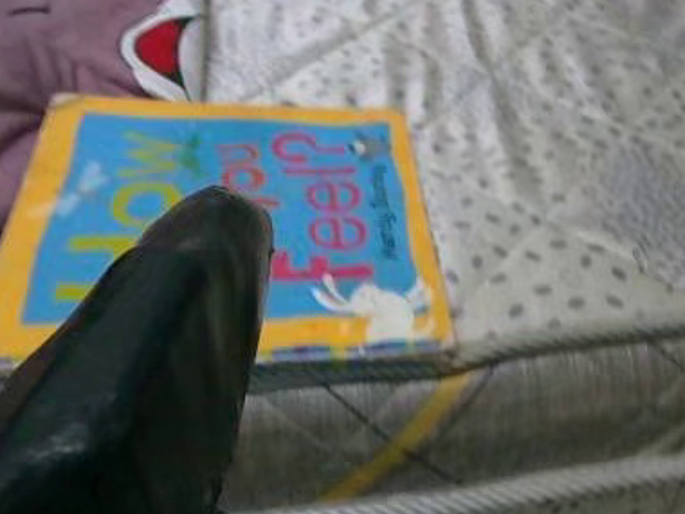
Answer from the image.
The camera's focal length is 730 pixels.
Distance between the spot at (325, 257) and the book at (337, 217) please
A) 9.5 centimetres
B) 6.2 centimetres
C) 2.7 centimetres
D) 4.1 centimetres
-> C)
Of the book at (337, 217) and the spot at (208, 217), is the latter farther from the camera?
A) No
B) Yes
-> A)
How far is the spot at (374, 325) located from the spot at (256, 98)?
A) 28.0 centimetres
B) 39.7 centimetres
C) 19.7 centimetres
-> C)
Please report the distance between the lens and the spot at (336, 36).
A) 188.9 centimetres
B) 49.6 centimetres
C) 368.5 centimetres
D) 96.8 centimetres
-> B)
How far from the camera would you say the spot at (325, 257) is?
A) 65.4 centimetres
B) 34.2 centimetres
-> B)
